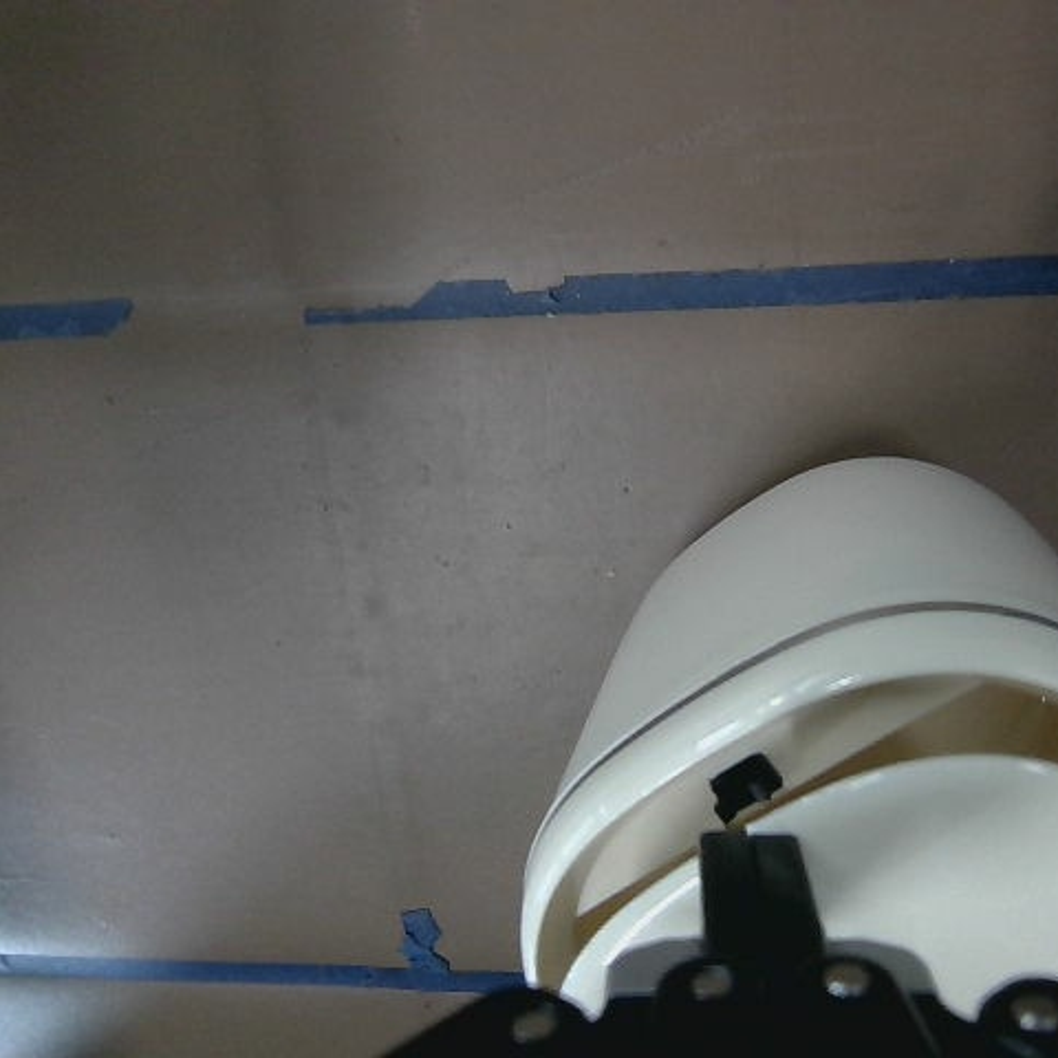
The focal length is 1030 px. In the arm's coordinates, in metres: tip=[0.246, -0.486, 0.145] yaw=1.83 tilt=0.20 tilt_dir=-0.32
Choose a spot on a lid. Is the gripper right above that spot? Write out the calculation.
Lid: pixel (977, 851)
Going straight down, the gripper lands at: (751, 833)
Error right in the picture ≈ 0.036 m
Error up in the picture ≈ 0.001 m
Picture right, in the arm's axes = (cos(yaw), sin(yaw)) = (cos(1.83), sin(1.83)) = (-0.256, 0.967)
Picture up, in the arm's axes = (-sin(yaw), cos(yaw)) = (-0.967, -0.256)
Move = error right * picture right + error up * picture up = 0.036 * (-0.256, 0.967) + 0.001 * (-0.967, -0.256) = (-0.010, 0.035) m
New position = tip + move = (0.246, -0.486) + (-0.010, 0.035) = (0.236, -0.451) m
Length of the move = sqrt((-0.010)^2 + 0.035^2) = 0.036 m
Lined up (within 0.02 m)? 0.036 >= 0.02, so no
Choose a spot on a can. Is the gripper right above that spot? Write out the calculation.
Can: pixel (847, 549)
Going straight down, the gripper lands at: (751, 833)
Error right in the picture ≈ 0.018 m
Error up in the picture ≈ 0.037 m
Picture right, in the arm's axes = (cos(yaw), sin(yaw)) = (cos(1.83), sin(1.83)) = (-0.256, 0.967)
Picture up, in the arm's axes = (-sin(yaw), cos(yaw)) = (-0.967, -0.256)
Move = error right * picture right + error up * picture up = 0.018 * (-0.256, 0.967) + 0.037 * (-0.967, -0.256) = (-0.040, 0.008) m
New position = tip + move = (0.246, -0.486) + (-0.040, 0.008) = (0.206, -0.478) m
Length of the move = sqrt((-0.040)^2 + 0.008^2) = 0.041 m
Lined up (within 0.02 m)? 0.041 >= 0.02, so no
